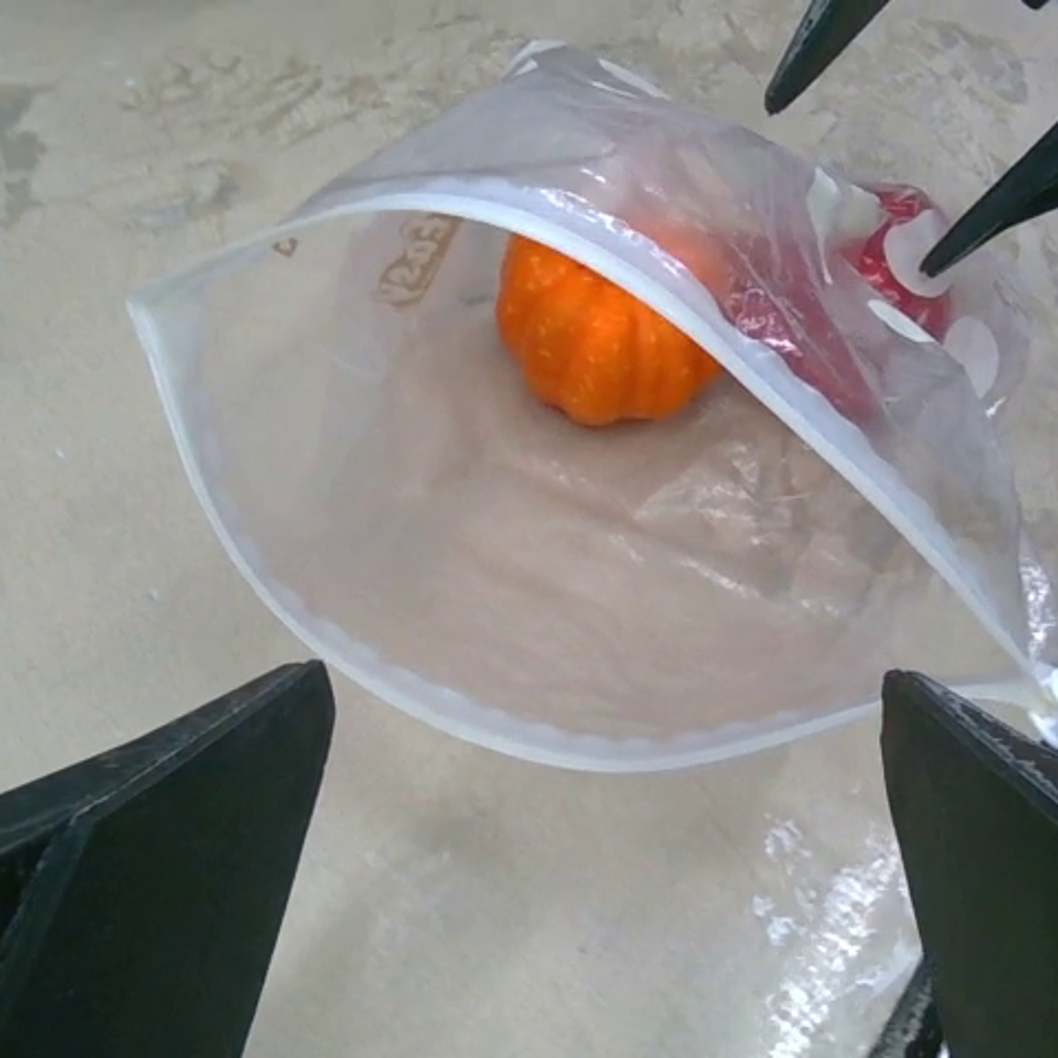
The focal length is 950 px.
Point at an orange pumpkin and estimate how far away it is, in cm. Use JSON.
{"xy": [602, 331], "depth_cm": 29.9}
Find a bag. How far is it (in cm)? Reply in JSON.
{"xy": [430, 552], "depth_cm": 30.4}
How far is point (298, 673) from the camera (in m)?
0.135
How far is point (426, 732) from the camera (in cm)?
27.6
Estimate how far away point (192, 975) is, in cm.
10.2
